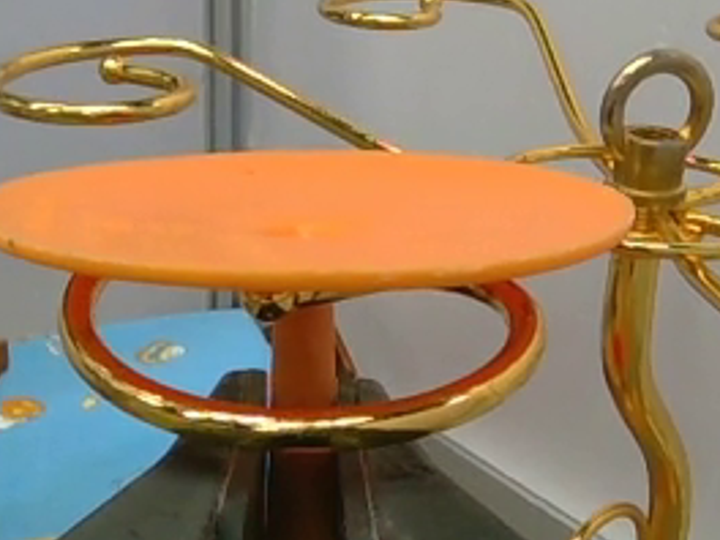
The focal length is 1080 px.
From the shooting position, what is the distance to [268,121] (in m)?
0.881

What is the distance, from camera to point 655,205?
0.204 meters

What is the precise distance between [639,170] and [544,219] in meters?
0.092

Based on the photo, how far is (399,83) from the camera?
2.436 ft

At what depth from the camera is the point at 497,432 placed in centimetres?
72.6

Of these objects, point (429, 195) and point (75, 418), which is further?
point (75, 418)

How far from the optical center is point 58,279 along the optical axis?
2.863 feet

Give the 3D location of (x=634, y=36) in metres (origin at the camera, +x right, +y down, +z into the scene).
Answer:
(0.147, -0.126, 0.584)

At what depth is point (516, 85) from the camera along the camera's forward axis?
0.659 meters

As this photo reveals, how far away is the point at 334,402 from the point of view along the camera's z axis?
0.120m

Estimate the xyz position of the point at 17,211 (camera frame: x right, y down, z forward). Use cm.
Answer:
(-3.8, -0.7, 11.8)

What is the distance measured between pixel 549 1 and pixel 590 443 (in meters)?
0.266

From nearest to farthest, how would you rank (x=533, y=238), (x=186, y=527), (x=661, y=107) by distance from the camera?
1. (x=186, y=527)
2. (x=533, y=238)
3. (x=661, y=107)

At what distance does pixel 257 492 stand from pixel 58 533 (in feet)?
1.430

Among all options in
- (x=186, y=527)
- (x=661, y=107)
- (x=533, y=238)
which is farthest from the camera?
(x=661, y=107)

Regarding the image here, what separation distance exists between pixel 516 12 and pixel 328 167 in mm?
524

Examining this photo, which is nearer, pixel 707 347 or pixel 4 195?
pixel 4 195

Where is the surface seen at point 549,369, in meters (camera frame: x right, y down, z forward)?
(0.118, 0.062, 0.677)

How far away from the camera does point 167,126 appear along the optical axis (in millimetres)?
887

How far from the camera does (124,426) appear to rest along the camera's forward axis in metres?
0.598

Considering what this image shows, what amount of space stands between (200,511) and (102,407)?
0.541 m
